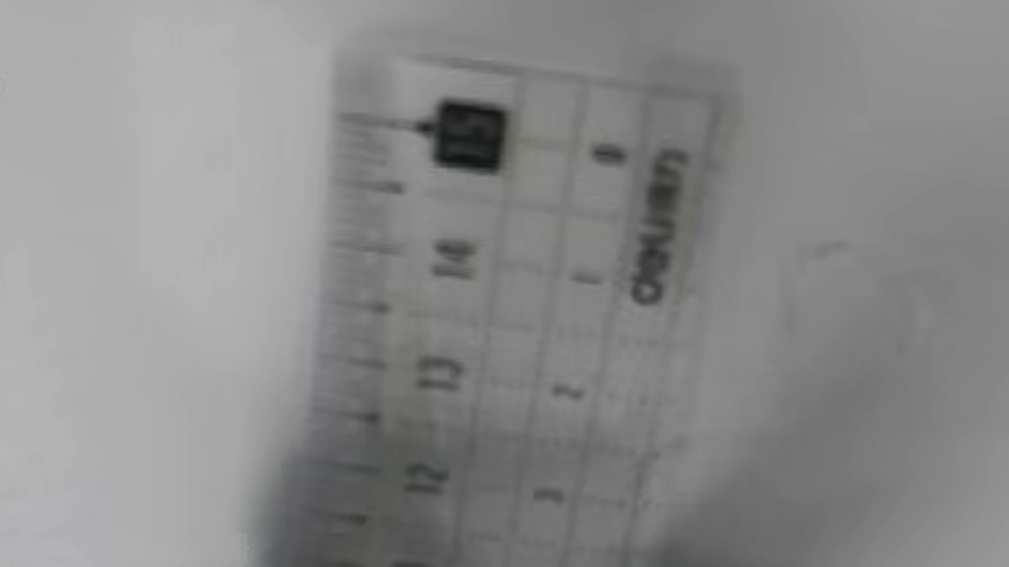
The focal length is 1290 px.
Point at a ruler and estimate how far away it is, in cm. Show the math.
Position in the image: (511, 313)
Edges: (309, 444), (667, 485)
Span in pixels = sqrt((667 - 309)**2 + (485 - 444)**2) = 360 px
Real span ~ 3.1 cm
Depth = focal length * real span / span in pixels = 1290 * 3.1 / 360 = 11.1 cm
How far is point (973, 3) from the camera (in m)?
0.088
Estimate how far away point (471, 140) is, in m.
0.095
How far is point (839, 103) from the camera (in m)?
0.092
